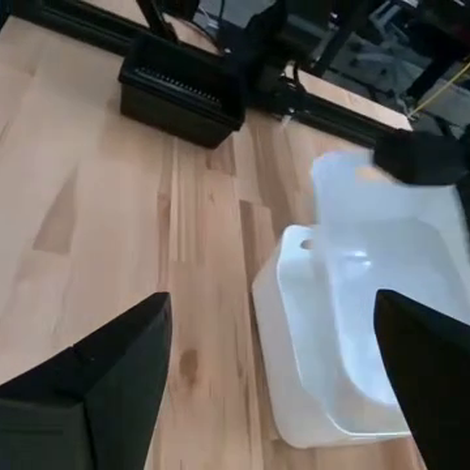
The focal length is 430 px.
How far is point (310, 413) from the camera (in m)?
0.326
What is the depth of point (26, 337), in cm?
32.3
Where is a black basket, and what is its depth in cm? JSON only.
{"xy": [175, 110], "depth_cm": 50.7}
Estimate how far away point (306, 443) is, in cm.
35.2
